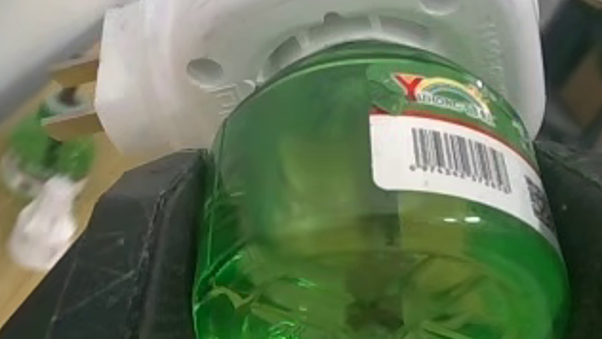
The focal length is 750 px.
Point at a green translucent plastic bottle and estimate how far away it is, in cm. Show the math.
Position in the image: (380, 271)
Edge pixels: (202, 227), (551, 227)
Apparent size = 551 - 202 = 349 px
Real size ~ 3.8 cm
Depth = focal length * real size / apparent size = 750 * 3.8 / 349 = 8.2 cm
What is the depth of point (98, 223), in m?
0.08
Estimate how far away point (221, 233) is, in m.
0.08
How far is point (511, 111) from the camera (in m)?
0.10
